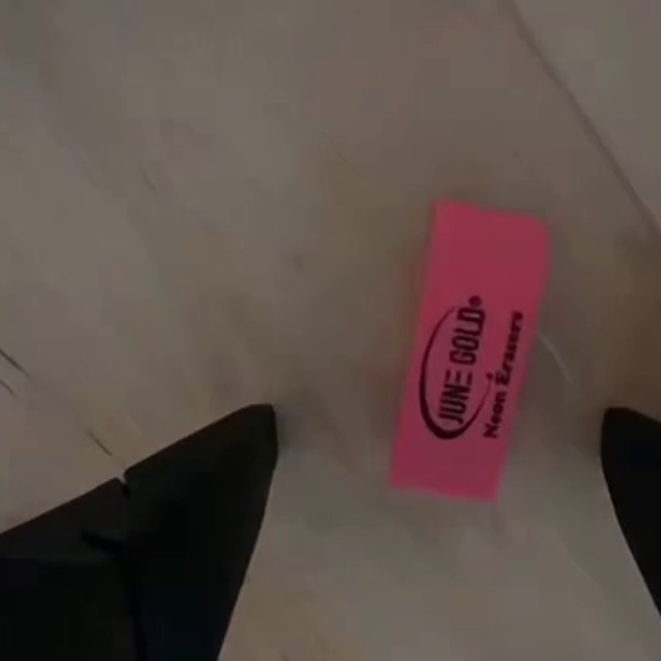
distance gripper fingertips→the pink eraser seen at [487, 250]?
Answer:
35 millimeters
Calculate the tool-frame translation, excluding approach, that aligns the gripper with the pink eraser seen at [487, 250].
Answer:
6 millimeters right, then 34 millimeters up
